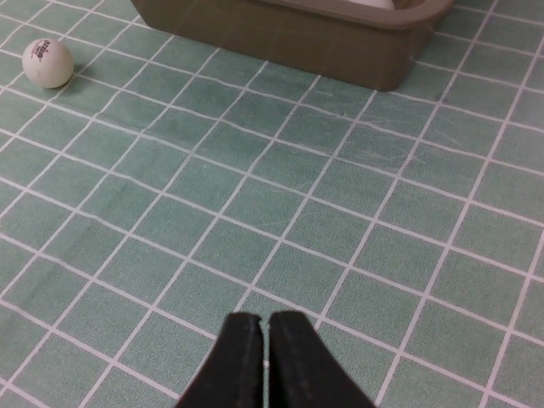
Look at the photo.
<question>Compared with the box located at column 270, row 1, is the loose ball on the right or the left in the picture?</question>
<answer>left</answer>
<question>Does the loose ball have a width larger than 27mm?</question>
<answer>yes</answer>
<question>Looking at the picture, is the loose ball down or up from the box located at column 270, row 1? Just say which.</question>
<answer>down</answer>
